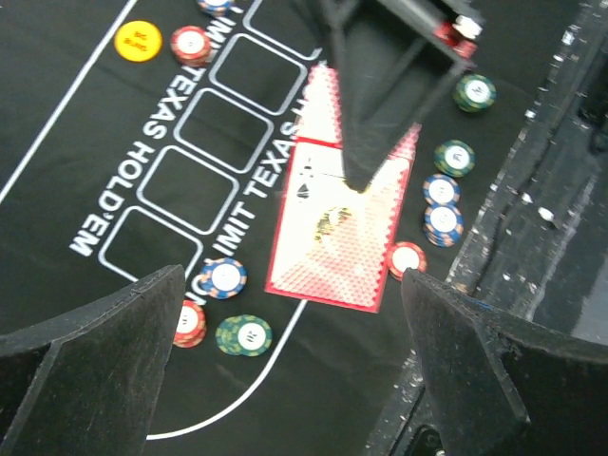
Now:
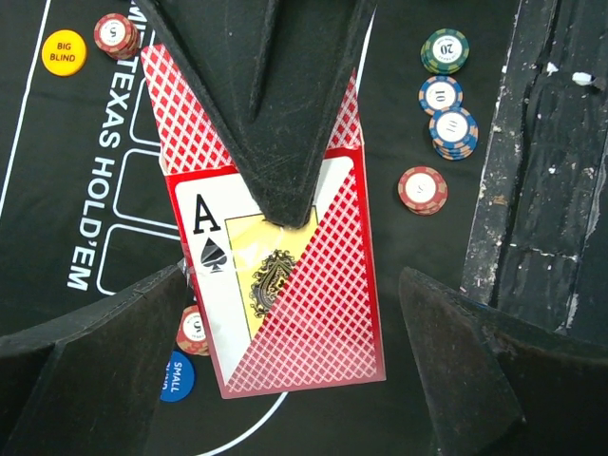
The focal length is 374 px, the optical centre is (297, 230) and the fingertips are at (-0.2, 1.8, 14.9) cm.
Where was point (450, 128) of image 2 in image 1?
[442, 220]
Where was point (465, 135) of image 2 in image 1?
[452, 230]
